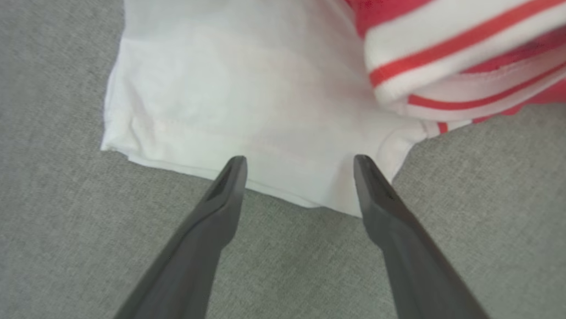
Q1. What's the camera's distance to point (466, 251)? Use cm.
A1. About 13.1 centimeters from the camera.

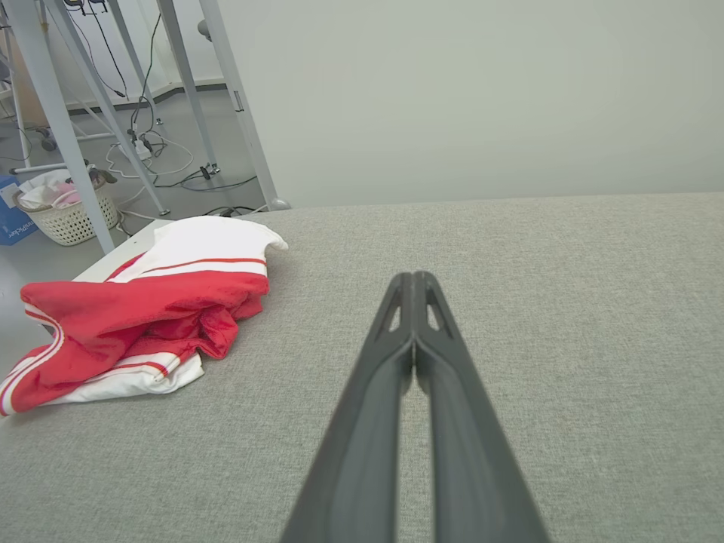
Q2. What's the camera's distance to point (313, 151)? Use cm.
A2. About 69.2 centimeters from the camera.

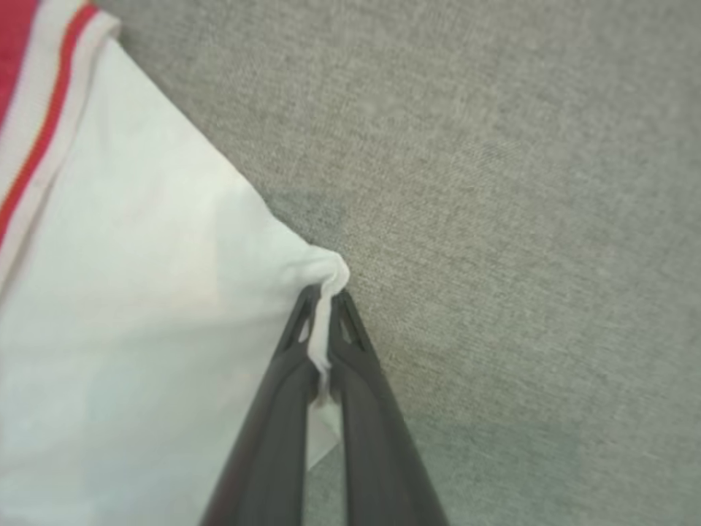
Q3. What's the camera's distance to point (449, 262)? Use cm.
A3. About 10.5 centimeters from the camera.

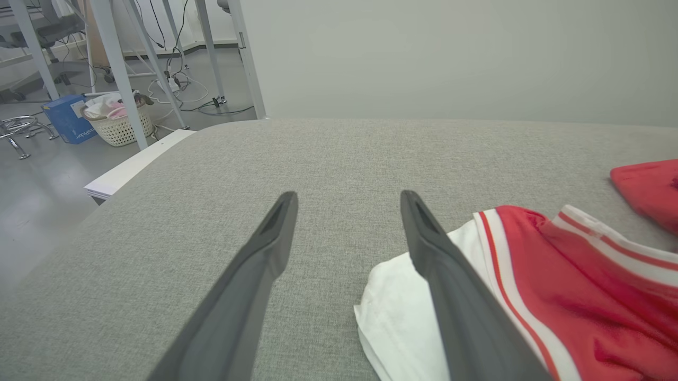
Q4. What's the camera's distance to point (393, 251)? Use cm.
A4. About 20.6 centimeters from the camera.

